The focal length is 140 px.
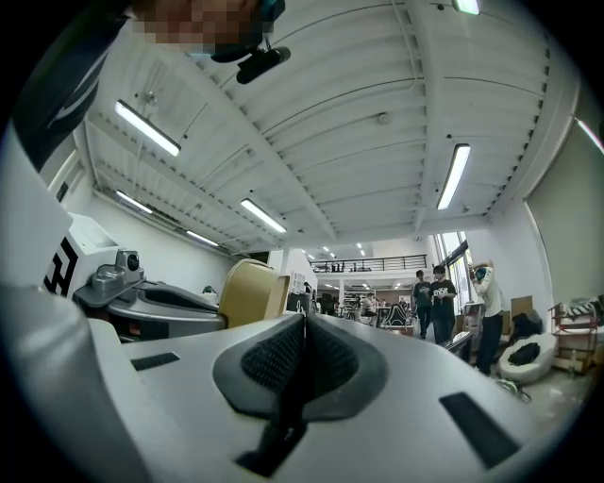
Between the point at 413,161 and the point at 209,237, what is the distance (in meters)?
6.13

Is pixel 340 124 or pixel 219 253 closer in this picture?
pixel 340 124

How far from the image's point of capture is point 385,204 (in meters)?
2.56

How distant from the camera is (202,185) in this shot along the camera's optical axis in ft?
8.39

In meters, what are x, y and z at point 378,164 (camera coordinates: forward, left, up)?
(1.806, -1.086, 1.135)

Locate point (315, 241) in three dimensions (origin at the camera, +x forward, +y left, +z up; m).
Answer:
(4.102, -0.317, -0.002)

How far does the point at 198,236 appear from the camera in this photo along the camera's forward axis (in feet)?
14.63

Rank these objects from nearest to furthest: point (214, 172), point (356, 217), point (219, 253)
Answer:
1. point (214, 172)
2. point (356, 217)
3. point (219, 253)

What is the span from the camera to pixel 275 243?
4.57 meters

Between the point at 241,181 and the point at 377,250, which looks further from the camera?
the point at 377,250

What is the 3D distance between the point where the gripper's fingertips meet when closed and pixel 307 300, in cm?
444.8

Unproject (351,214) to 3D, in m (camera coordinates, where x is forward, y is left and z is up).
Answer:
(3.040, -1.035, 0.605)

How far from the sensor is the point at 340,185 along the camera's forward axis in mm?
2310

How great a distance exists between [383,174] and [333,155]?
85.1 cm

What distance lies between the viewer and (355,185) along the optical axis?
7.395ft

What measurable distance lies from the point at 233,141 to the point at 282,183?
1.05 metres

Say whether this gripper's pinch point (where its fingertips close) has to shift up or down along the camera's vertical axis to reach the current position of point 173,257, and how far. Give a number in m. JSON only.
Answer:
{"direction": "down", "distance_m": 0.484}

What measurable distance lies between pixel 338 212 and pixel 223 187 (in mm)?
2499

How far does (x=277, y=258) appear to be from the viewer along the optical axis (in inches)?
181.82

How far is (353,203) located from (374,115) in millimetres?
1639

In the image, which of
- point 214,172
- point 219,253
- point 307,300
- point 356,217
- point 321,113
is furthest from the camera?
point 219,253

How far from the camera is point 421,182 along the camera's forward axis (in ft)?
6.21

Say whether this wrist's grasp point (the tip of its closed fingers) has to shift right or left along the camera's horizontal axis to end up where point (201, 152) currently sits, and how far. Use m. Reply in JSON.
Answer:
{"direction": "left", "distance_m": 1.690}

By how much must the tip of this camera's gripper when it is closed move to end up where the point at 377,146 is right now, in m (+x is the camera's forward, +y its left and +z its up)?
(1.451, -0.973, 1.312)

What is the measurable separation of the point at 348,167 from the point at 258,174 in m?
1.49

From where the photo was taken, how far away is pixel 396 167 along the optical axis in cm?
177.5
